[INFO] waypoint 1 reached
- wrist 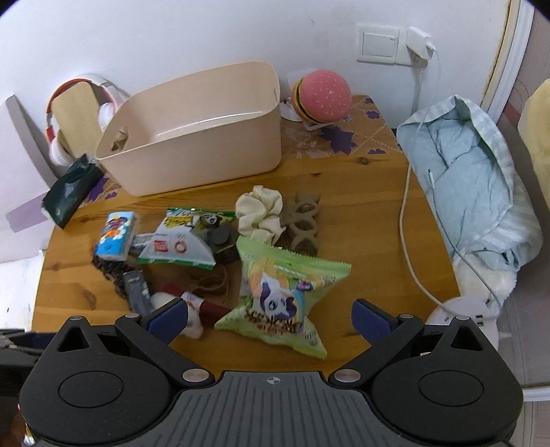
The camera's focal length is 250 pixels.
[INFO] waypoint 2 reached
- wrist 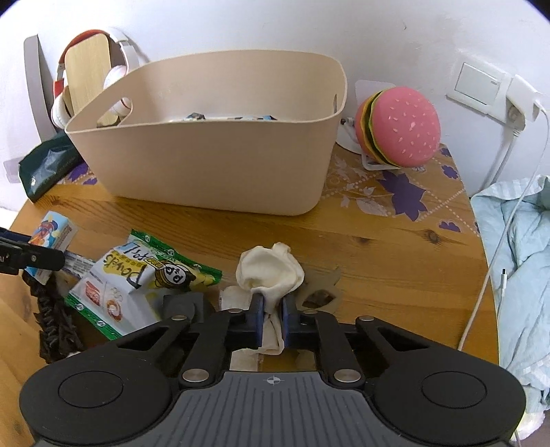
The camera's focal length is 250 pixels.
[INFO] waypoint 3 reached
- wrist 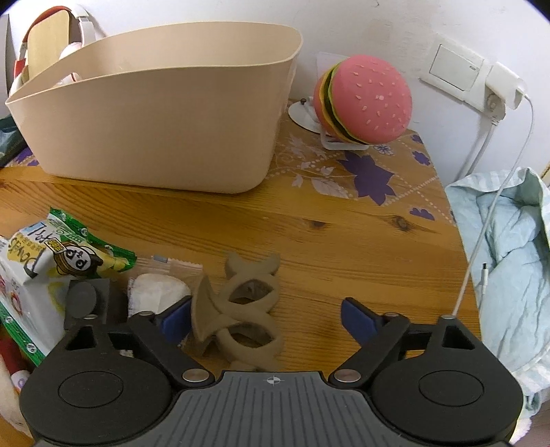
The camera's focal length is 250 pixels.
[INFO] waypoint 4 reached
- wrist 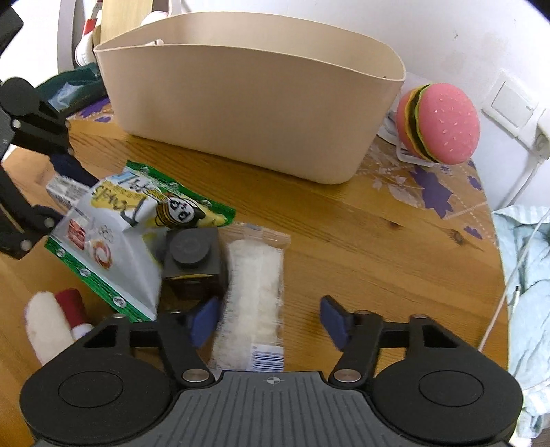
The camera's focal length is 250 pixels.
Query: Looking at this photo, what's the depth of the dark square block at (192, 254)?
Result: roughly 14.1 centimetres
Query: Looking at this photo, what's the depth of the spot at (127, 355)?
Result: roughly 6.5 centimetres
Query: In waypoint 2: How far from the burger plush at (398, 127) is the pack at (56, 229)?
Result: roughly 34.7 centimetres
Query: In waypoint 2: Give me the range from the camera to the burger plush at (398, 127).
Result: roughly 22.2 centimetres
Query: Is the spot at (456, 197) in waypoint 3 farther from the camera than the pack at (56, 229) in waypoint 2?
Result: yes
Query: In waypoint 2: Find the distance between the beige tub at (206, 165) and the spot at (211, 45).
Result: roughly 25.6 centimetres
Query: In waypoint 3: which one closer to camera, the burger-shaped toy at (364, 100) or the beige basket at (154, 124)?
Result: the beige basket
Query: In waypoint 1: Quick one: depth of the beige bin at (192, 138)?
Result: roughly 30.5 centimetres
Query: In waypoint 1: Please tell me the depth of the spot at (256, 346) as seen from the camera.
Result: roughly 29.8 centimetres
